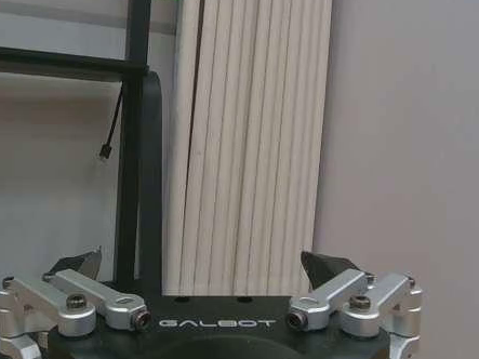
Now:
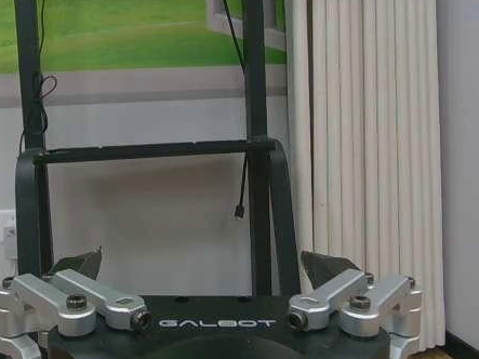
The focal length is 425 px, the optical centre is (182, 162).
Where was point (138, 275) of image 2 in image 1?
out of view
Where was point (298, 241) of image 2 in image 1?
[168, 190]
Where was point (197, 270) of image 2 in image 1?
[54, 221]
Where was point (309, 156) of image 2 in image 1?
[190, 98]
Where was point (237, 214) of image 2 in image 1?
[102, 154]
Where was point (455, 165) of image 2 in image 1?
[335, 128]
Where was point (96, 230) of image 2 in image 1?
out of view
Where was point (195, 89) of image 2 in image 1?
[70, 8]
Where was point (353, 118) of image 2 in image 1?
[240, 63]
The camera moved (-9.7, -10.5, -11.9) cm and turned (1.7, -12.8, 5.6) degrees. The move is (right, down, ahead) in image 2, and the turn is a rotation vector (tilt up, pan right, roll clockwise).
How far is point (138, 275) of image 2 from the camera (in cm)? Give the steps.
Same point in image 1: out of view, so can't triangulate
Depth ~ 111.0 cm
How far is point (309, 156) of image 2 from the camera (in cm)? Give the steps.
Same point in image 1: (190, 98)
Lens distortion: small
With the camera's turn undone = (190, 98) rotated by (-1.7, 12.8, -5.6) degrees = (281, 104)
Parallax in y = 104 - 156 = -52 px
Pixels from centre = 104 - 162 = -58 px
Depth = (focal length * move down - pixels from centre * move ahead) / parallax = (425 * (-10.5) - (-58) * (-11.9)) / (-52) = (-4462.5 - 690.2) / (-52) = -5152.7 / (-52) = 99.1 cm
